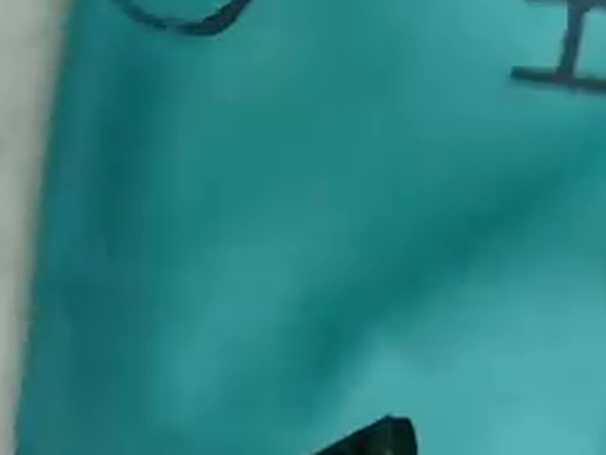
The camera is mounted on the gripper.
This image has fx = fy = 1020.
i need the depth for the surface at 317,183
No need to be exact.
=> 21 cm
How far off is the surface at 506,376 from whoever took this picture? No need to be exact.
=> 19 cm
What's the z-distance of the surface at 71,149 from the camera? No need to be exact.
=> 22 cm
